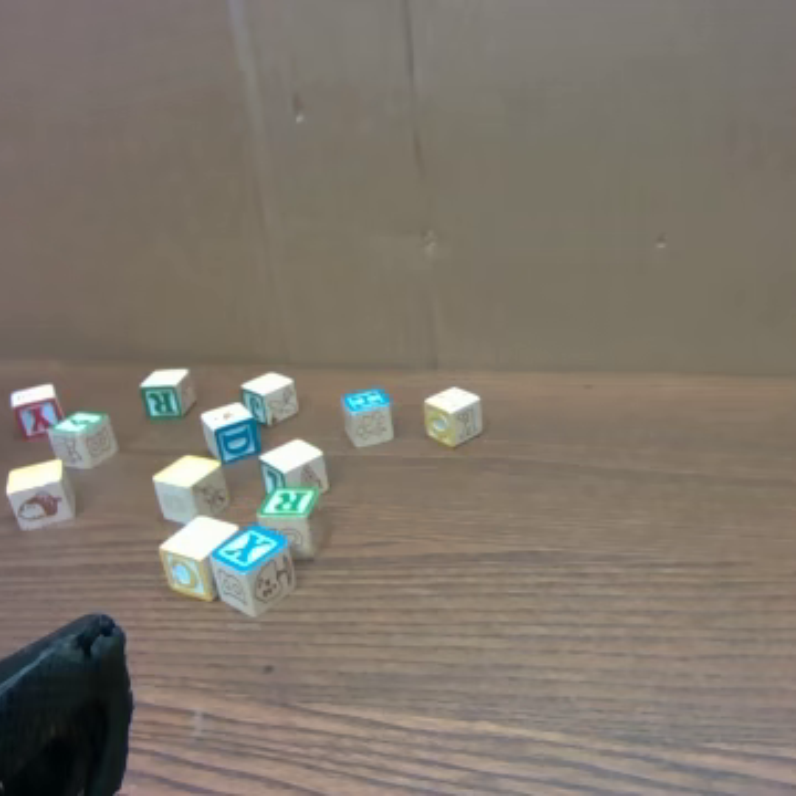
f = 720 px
**Estimate the picture-face cube at (255, 575)'s real width, not how big it looks in the image. [centimetres]**
4.4 cm.

